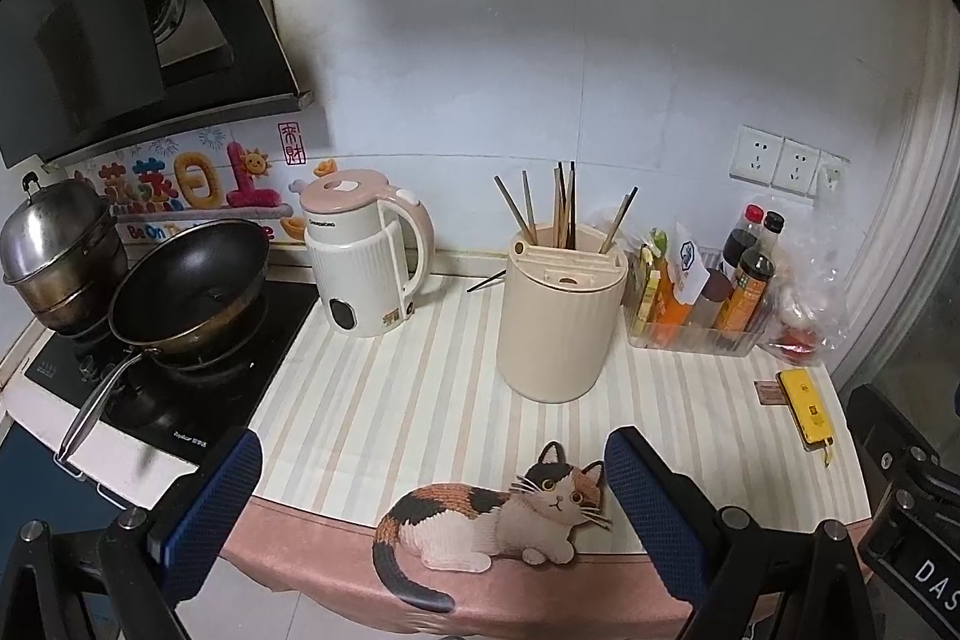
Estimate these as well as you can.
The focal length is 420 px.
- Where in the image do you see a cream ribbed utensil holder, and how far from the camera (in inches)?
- (558, 325), 17.2 in
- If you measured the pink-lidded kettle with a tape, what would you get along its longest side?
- Around 9.9 in long.
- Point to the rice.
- I can't find the rice in this picture.
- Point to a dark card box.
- No dark card box in view, so I can't say.
